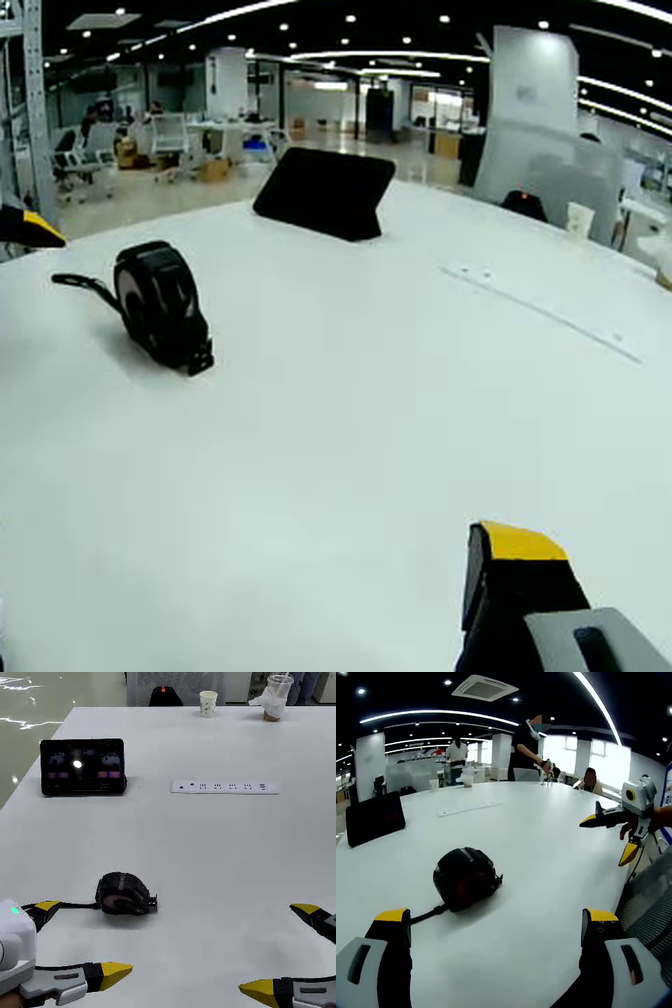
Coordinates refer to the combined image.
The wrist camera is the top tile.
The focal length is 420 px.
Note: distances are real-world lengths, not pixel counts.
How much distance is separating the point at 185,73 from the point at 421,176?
338.3 centimetres

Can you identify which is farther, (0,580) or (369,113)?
(369,113)

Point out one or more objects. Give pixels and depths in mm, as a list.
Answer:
- tape measure (161, 303): 283 mm

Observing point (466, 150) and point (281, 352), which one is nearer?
point (281, 352)

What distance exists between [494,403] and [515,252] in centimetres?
44.8

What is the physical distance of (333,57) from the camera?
4.73 meters

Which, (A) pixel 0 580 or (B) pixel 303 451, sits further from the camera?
(B) pixel 303 451

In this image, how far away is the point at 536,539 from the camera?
94 millimetres

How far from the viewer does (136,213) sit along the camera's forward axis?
2909 millimetres

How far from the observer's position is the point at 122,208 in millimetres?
3011

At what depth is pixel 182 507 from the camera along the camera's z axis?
0.20 meters

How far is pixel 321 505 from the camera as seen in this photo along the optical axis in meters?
0.21

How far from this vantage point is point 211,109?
474.9 centimetres

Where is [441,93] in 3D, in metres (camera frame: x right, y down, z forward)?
(1.600, -3.174, 4.828)

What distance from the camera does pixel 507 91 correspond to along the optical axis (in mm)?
4031

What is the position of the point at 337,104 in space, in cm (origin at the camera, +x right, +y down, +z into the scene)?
(16.0, -305.8, 498.6)

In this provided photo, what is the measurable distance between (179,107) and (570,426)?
5776mm

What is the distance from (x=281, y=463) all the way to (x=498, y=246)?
1.911ft
